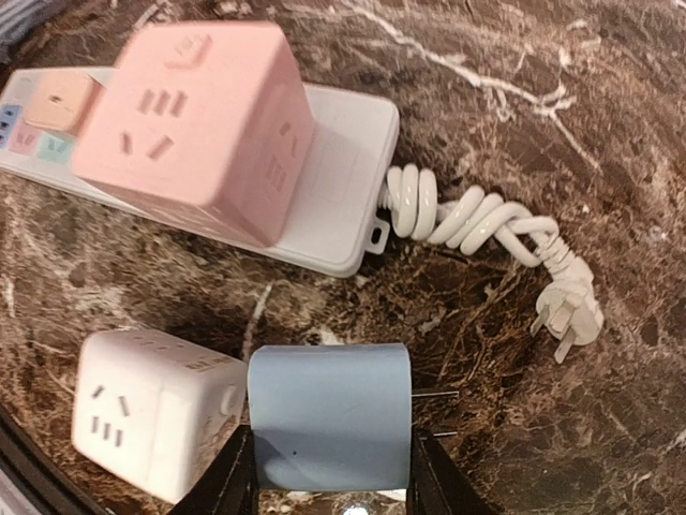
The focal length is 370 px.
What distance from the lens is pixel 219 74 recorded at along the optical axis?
0.300 ft

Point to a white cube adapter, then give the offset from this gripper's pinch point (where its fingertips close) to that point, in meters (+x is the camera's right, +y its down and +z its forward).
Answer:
[150,407], offset (-0.065, 0.000, 0.018)

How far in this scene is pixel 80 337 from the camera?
0.180m

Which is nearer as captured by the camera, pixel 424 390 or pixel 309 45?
pixel 424 390

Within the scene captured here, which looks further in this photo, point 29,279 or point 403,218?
point 29,279

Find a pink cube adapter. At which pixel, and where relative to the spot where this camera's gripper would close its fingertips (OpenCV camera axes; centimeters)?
[204,123], offset (-3.5, -8.8, -0.4)

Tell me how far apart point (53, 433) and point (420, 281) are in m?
0.246

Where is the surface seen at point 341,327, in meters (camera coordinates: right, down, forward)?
(0.004, 0.031, 0.165)

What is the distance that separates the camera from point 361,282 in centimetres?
16.8

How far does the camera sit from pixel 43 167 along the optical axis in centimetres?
16.6

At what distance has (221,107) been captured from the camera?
8.9 centimetres

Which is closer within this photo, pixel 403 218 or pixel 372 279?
pixel 403 218

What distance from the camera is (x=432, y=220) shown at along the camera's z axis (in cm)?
14.0

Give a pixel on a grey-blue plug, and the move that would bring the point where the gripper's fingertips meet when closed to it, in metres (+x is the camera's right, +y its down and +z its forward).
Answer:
(330, 413), offset (-0.001, -0.013, -0.007)

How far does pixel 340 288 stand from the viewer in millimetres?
168

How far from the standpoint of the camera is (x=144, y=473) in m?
0.108

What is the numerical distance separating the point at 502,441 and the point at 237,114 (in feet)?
0.573

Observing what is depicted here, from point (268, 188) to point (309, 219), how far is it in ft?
0.101

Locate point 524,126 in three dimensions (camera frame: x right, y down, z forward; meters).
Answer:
(0.103, -0.071, 0.171)

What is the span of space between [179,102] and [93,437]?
12.7cm
